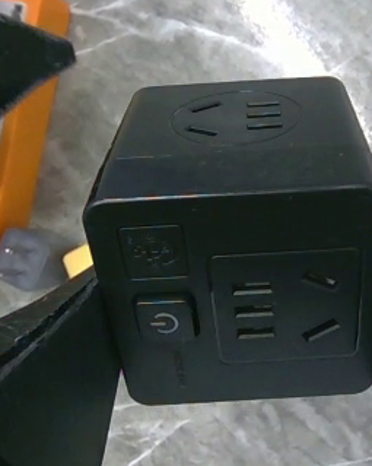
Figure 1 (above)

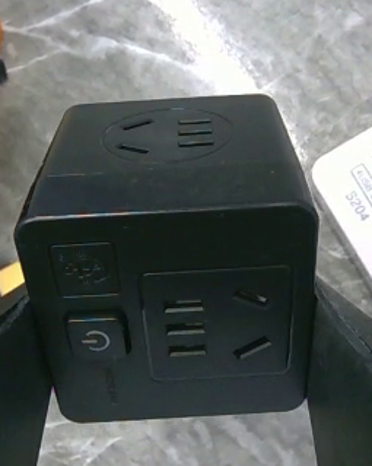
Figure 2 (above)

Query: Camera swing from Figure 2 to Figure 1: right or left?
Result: Left.
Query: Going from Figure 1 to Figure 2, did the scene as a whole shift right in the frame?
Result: No.
